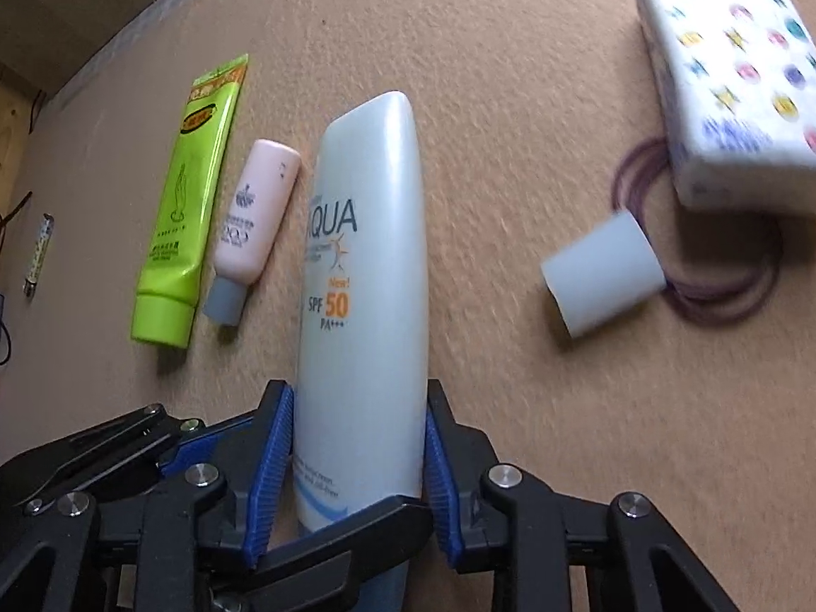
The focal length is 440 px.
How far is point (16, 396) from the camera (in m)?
0.347
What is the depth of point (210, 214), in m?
0.186
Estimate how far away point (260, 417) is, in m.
0.099
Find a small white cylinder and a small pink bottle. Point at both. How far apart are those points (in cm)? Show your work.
Small white cylinder: at (610, 269), depth ≈ 9.2 cm
Small pink bottle: at (252, 218), depth ≈ 15.6 cm
Offset across the image ≈ 10.1 cm
Depth offset = 15.6 - 9.2 = 6.4 cm
Total distance = √(offset across the image² + depth offset²) = √(10.1² + 6.4²) = 12.0 cm
